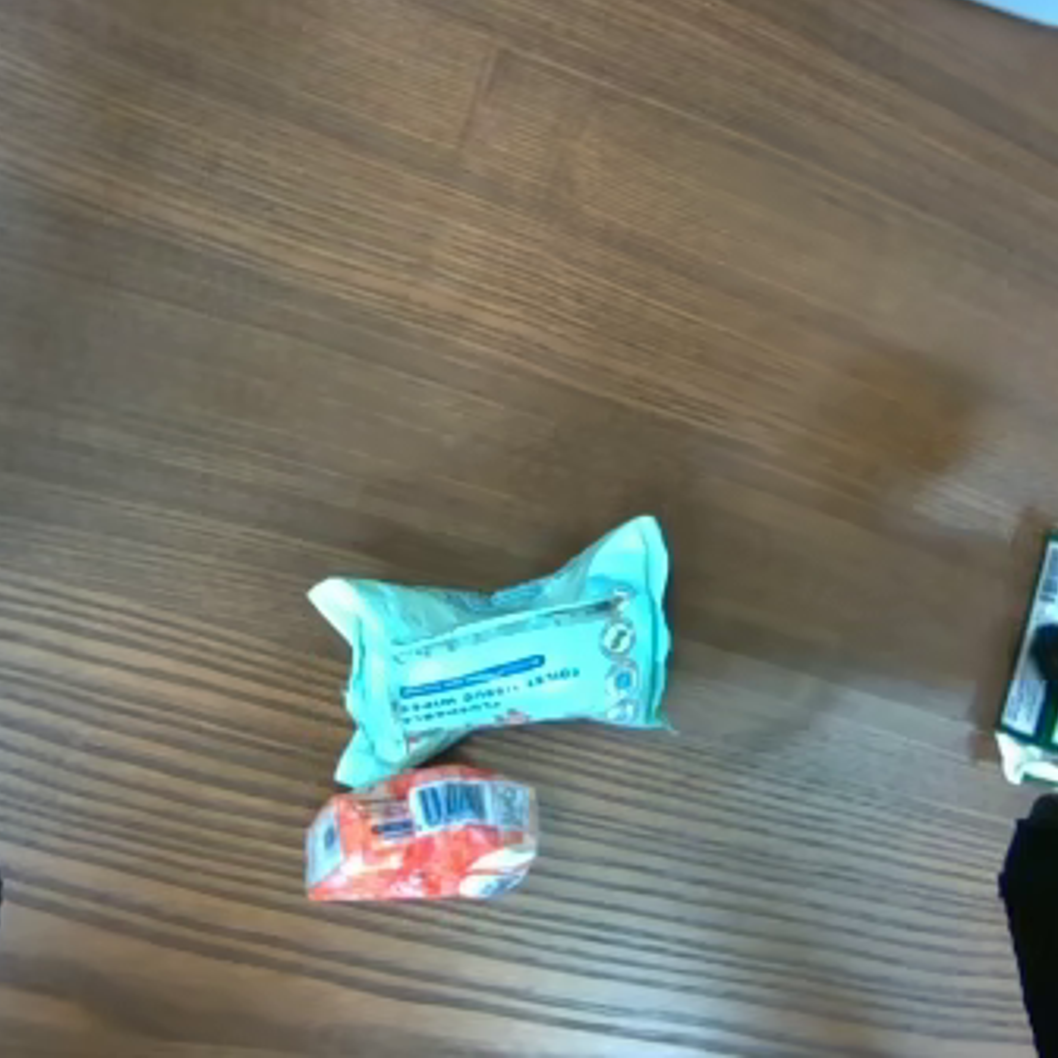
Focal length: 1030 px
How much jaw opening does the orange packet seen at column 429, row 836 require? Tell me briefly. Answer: 0.041 meters, roughly.
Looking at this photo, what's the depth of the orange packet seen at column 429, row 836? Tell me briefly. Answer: Somewhere near 0.330 meters.
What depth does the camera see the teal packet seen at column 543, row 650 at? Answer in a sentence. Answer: The teal packet seen at column 543, row 650 sits about 0.336 meters away.
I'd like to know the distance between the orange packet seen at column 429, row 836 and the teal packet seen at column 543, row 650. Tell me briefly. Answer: Just about 0.070 meters.
